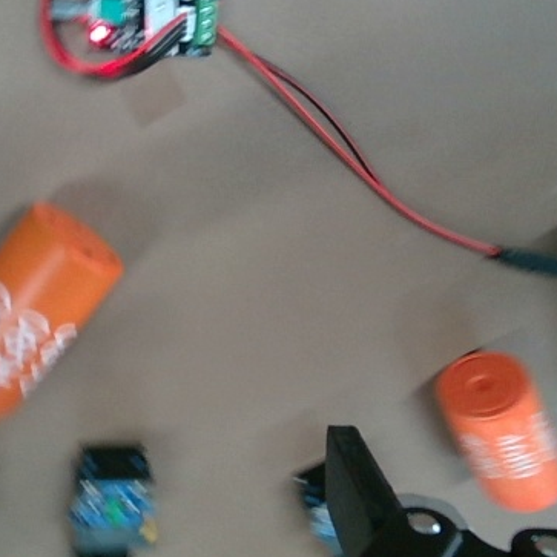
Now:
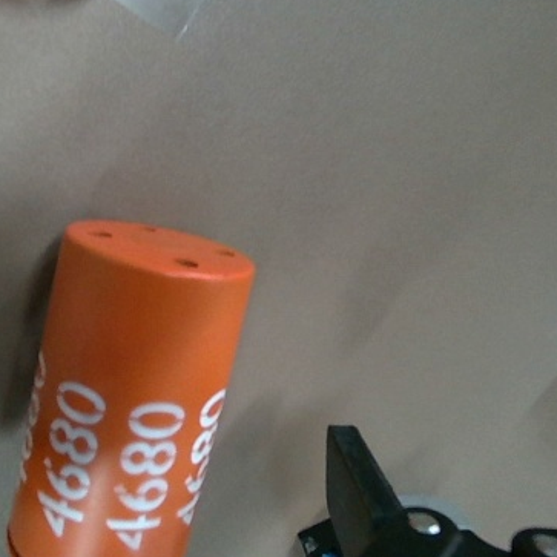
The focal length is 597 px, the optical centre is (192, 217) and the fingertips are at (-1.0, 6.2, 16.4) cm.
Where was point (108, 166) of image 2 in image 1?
[71, 179]
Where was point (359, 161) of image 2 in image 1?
[215, 239]
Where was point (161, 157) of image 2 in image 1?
[104, 187]
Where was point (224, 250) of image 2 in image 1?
[111, 253]
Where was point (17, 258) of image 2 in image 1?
out of view
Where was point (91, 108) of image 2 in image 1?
[77, 144]
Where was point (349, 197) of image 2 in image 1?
[200, 257]
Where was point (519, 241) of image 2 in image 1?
[291, 328]
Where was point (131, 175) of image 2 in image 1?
[82, 189]
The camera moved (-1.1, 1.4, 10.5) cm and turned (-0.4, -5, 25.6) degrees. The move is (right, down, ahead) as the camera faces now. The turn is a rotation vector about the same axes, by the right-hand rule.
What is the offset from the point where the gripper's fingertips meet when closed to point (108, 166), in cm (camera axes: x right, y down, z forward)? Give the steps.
In image 1: (71, 179)
Lens distortion: small
With the camera's turn undone = (71, 179) rotated by (0.4, 5, -25.6) degrees = (117, 219)
Shift in y = 219 - 166 = 53 px
Pixels from centre = 219 - 217 = 2 px
Depth = (focal length * move down - pixels from centre * move ahead) / shift = (597 * 1.4 - 2 * 10.5) / 53 = (835.8 - 21) / 53 = 814.8 / 53 = 15.4 cm
Right of the camera = (x - centre x) * depth / focal length = (108 - 192) * 15.4 / 597 = -2.2 cm
Down from the camera = (y - centre y) * depth / focal length = (166 - 217) * 15.4 / 597 = -1.3 cm
Offset = (right, down, depth) - fingertips = (-2.2, -1.3, 15.4) - (-1.0, 6.2, 16.4) = (-1.2, -7.5, -1.0) cm
If I closed now, would that point be between the fingertips? no
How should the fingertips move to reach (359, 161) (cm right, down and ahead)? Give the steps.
In image 1: (215, 239)
Lens distortion: small
With the camera's turn undone = (215, 239) rotated by (0.4, 5, -25.6) degrees = (272, 211)
Shift in x = 272 - 359 = -87 px
Pixels from centre = 272 - 192 = 80 px
Depth = (focal length * move right - pixels from centre * move ahead) / shift = (597 * (-1.1) - 80 * 10.5) / (-87) = (-656.7 - 840) / (-87) = -1496.7 / (-87) = 17.2 cm
Right of the camera = (x - centre x) * depth / focal length = (359 - 192) * 17.2 / 597 = 4.8 cm
Down from the camera = (y - centre y) * depth / focal length = (161 - 217) * 17.2 / 597 = -1.6 cm
Offset = (right, down, depth) - fingertips = (4.8, -1.6, 17.2) - (-1.0, 6.2, 16.4) = (5.8, -7.8, 0.8) cm
If I closed now, would that point be between the fingertips? no
